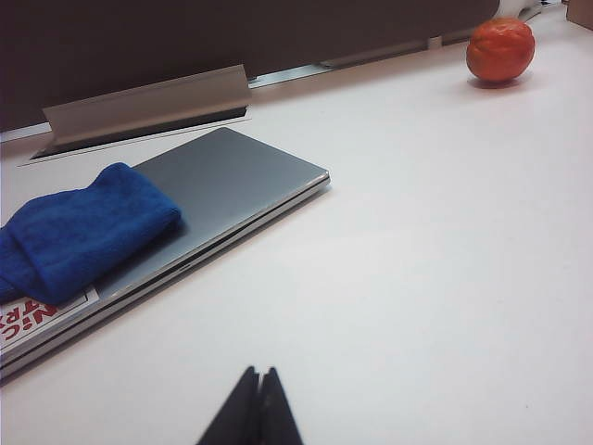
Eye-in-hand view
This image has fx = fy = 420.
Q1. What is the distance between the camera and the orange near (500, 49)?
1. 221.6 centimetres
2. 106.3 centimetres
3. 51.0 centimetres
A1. 3

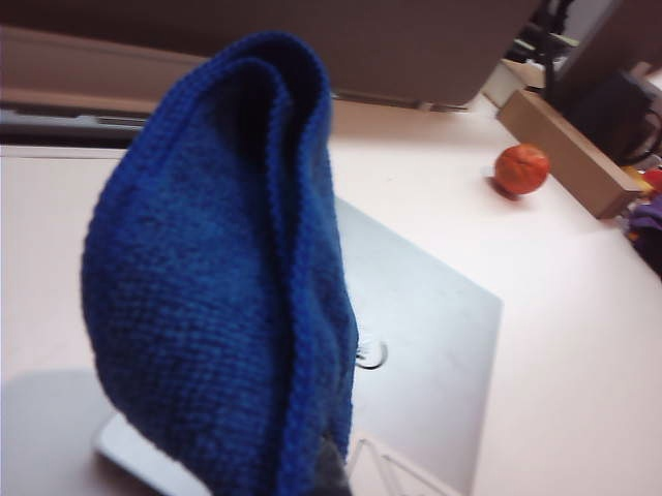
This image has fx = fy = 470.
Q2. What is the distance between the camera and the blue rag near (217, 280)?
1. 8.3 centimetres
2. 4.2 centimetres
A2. 1

